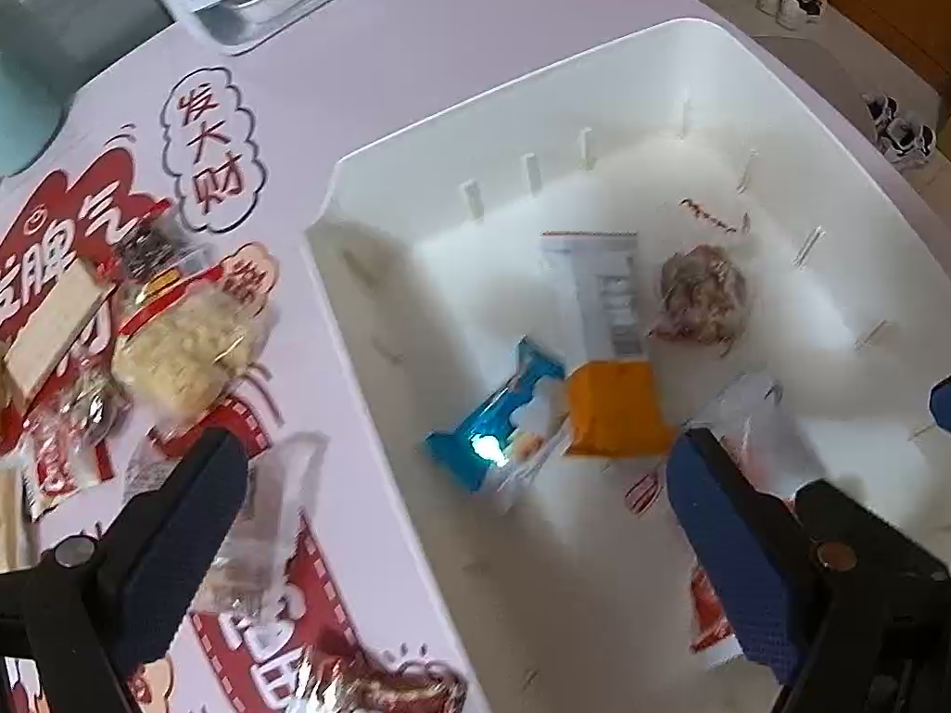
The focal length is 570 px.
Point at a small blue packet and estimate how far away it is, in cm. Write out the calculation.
Location: (508, 437)
Endpoints: (457, 479), (564, 370)
Apparent size = √((564 − 457)² + (479 − 370)²) = 153 px
Actual size ≈ 7.2 cm
Depth = focal length × actual size / apparent size = 570 × 7.2 / 153 = 26.8 cm
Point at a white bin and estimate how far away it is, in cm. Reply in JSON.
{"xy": [564, 595], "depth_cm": 23.0}
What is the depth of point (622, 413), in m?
0.235
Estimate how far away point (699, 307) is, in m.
0.254
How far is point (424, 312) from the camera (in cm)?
31.4
